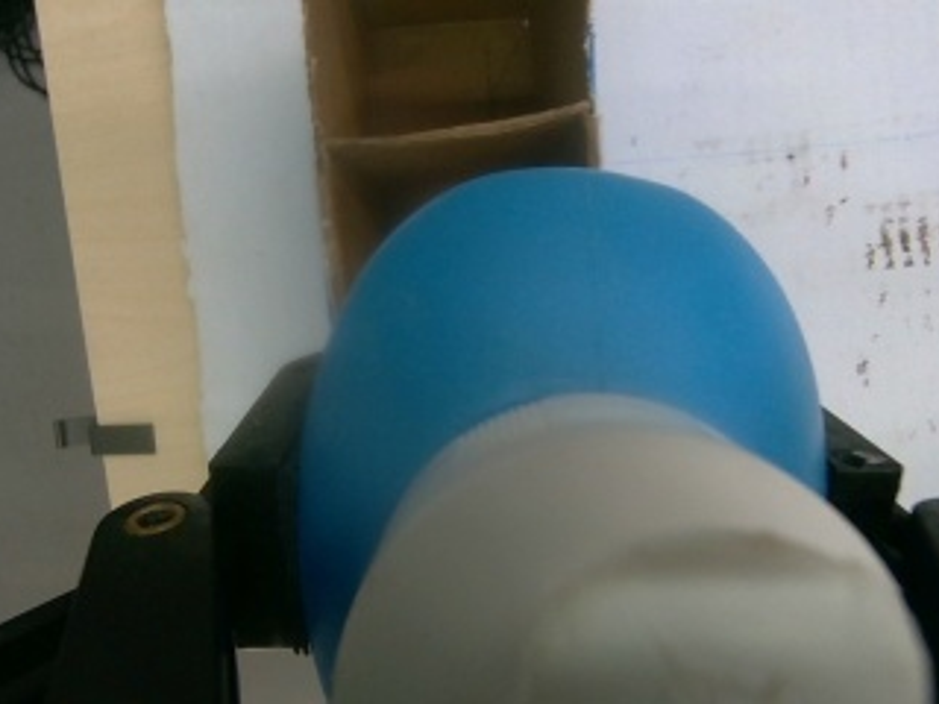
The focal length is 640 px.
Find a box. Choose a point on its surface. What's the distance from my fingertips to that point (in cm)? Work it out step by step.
Where the fingertips would meet: at (509, 394), depth ~ 11.4 cm
Box: at (447, 80), depth ~ 37.9 cm
Ahead = object depth - fingertip depth = 37.9 - 11.4 = 26.5 cm
Right of the fingertips ~ -1.4 cm
Down from the fingertips ~ -17.0 cm
Distance = sqrt(ahead**2 + right**2 + down**2) = sqrt(26.5**2 + (-1.4)**2 + (-17.0)**2) = 31.5 cm
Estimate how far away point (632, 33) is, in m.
0.373
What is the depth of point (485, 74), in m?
0.379
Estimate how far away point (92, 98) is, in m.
0.403
